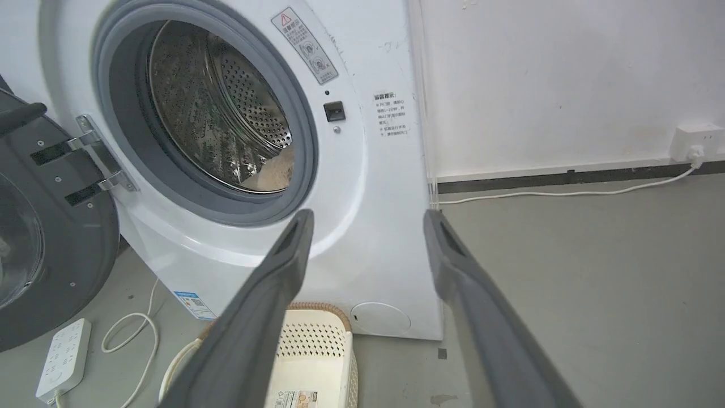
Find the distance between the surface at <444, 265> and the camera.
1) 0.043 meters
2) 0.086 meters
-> 2
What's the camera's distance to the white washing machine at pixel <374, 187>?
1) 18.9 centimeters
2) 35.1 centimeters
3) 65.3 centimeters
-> 2
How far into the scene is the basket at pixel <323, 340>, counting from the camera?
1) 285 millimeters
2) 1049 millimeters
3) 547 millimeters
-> 3
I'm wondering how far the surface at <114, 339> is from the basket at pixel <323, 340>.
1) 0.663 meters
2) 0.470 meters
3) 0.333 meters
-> 1
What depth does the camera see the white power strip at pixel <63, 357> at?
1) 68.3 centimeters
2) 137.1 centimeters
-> 1
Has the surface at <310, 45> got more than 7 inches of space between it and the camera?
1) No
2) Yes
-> 2
